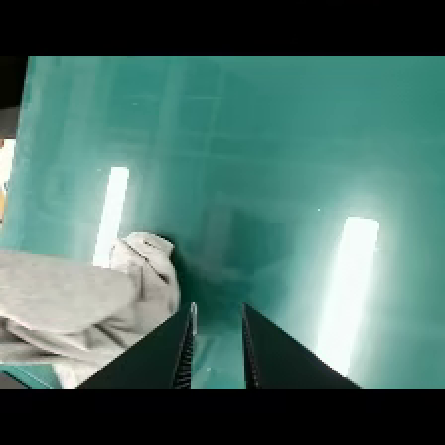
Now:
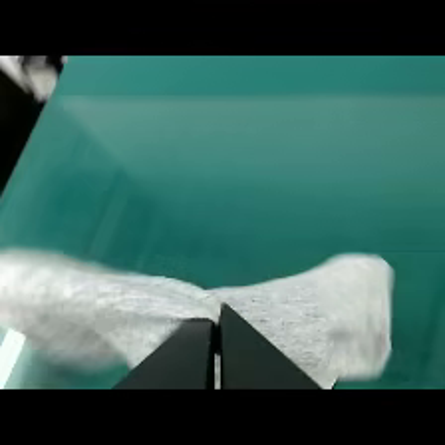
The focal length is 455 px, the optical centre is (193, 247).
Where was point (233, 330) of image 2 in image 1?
on the gripper
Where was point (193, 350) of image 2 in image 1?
on the gripper
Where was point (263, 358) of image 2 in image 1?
on the gripper
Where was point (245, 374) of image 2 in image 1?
on the gripper
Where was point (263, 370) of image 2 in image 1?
on the gripper
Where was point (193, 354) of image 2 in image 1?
on the gripper
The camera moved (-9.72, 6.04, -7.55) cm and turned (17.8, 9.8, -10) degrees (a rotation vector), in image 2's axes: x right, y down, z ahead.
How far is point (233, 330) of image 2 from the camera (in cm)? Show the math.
Same point in image 1: it moves with the camera, so can't triangulate
Depth ~ 14.0 cm
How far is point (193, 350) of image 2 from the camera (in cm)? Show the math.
Same point in image 1: it moves with the camera, so can't triangulate
Depth ~ 12.5 cm
